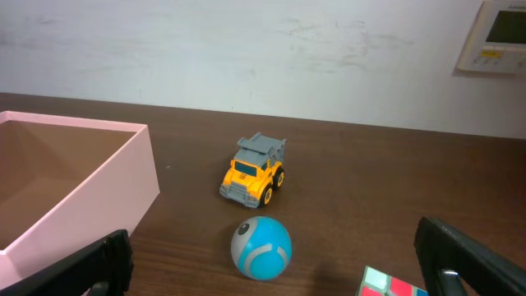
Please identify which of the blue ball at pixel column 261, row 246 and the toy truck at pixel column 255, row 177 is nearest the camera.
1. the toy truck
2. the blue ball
2
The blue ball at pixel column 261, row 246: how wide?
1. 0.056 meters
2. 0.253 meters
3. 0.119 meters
1
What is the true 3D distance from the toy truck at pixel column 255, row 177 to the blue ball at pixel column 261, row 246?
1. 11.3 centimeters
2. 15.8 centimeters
1
